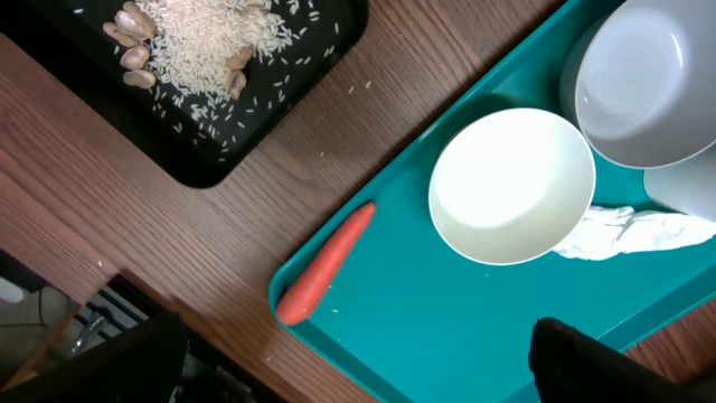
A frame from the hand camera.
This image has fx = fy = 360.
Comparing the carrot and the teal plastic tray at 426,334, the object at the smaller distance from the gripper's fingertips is the carrot.
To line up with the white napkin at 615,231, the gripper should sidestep right.
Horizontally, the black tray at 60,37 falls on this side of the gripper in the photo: left
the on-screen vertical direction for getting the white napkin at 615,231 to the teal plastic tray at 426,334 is down
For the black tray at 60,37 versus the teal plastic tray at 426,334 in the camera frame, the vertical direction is up.
